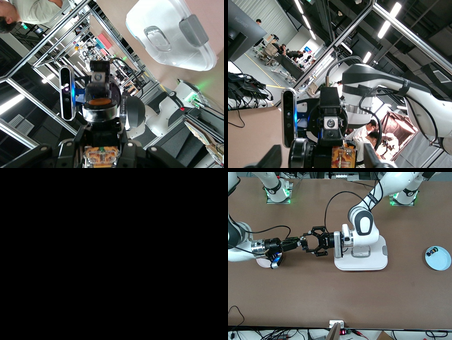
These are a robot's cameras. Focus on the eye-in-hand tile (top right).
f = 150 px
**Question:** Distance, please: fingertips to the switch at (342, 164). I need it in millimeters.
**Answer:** roughly 29 mm

